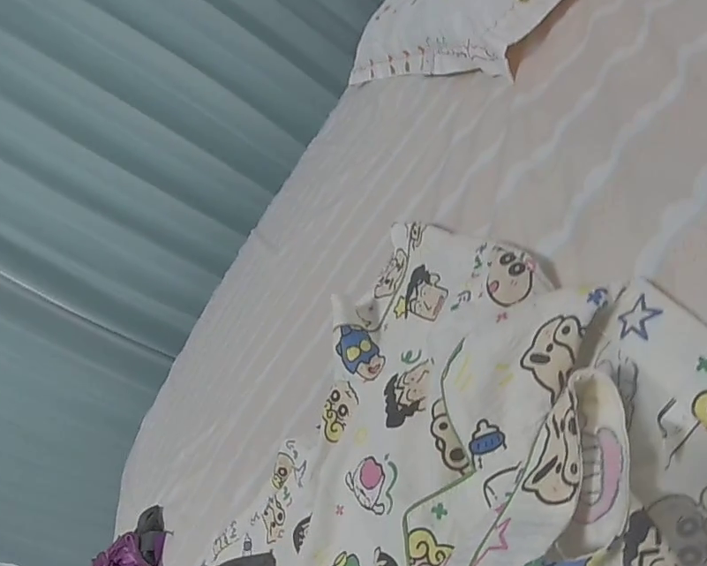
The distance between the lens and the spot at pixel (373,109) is thirty-four inches.
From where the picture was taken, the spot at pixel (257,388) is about twenty-five inches away.
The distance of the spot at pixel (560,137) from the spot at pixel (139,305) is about sixty-seven inches.
